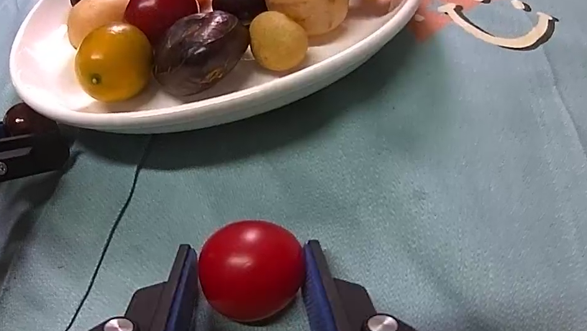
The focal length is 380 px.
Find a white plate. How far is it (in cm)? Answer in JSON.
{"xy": [43, 79], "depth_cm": 19.3}
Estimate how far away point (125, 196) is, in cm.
15.6
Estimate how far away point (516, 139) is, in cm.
13.5
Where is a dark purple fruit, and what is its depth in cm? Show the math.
Pixel: (202, 48)
Endpoints: (160, 85), (235, 17)
Span in the image = √((235 - 160)² + (85 - 17)²) = 101 px
True span ≈ 4.4 cm
Distance from the camera = focal length · true span / span in the image = 380 · 4.4 / 101 = 16.6 cm
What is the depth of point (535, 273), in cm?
10.1
